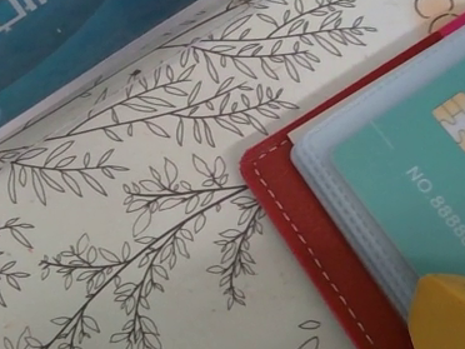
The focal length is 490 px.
### how much do i slide the jaws over and up or down so they're lined up on the red card holder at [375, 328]
Give it in mm. Answer in a sentence.
In the wrist camera view, aligning the jaws with the red card holder takes a move of 43 mm right and 11 mm down.

### How much approach distance remains between the fingertips and the teal credit card at [459, 169]? Give it in mm. Answer in a sentence.
Depth-wise, along the approach, the teal credit card at [459, 169] lies in front of the fingers by 18 mm.

### how far should the hand go to the side and up or down to be in front of the teal credit card at [459, 169]
Give it in mm. Answer in a sentence.
To line the gripper up with the teal credit card at [459, 169], it should move 60 mm right and 19 mm up.

